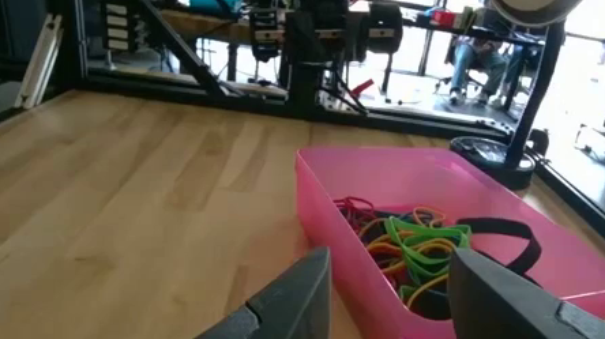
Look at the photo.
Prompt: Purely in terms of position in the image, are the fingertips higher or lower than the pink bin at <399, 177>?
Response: lower

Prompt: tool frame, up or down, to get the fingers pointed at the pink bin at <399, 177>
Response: down

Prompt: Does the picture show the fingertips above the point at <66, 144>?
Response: no

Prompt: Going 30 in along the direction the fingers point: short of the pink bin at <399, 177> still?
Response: no

